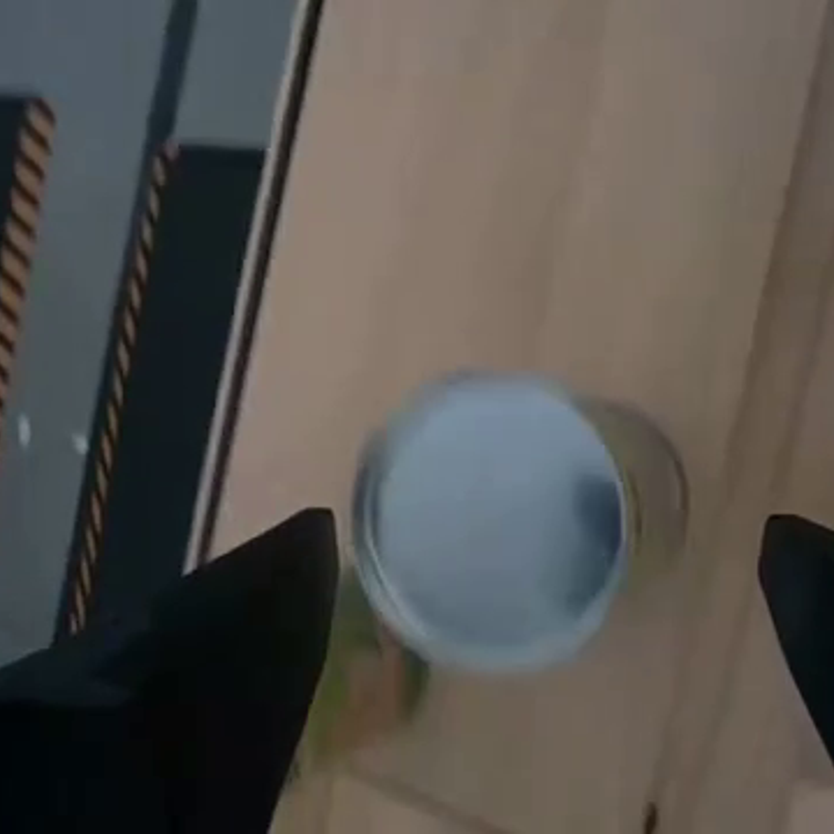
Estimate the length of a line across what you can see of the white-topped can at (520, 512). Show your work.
True size ≈ 6.5 cm
Edge pixels: (520, 374), (520, 670)
Size in pixels = 670 − 374 = 296 px
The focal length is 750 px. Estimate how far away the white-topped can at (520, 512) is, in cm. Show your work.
Depth = focal length × true size ÷ size in pixels = 750 × 6.5 ÷ 296 = 16.5 cm
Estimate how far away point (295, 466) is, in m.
0.30
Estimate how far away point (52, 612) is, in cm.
150.3
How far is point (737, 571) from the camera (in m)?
0.28
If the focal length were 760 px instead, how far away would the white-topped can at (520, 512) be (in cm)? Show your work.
Depth = focal length × true size ÷ size in pixels = 760 × 6.5 ÷ 296 = 16.7 cm
